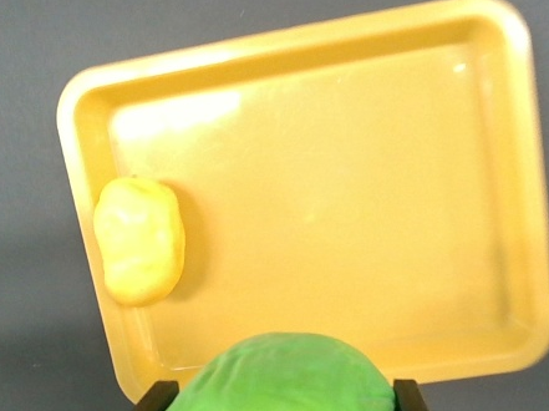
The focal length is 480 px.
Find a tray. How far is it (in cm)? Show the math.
Position in the image: (349, 160)
Edge pixels: (87, 252), (541, 174)
Span in the image = √((541 - 87)² + (252 - 174)²) = 461 px
Physical span ≈ 32.9 cm
Distance from the camera = focal length · physical span / span in the image = 480 · 32.9 / 461 = 34.3 cm
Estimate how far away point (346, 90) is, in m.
0.354
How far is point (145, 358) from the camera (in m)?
0.387
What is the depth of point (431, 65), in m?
0.348
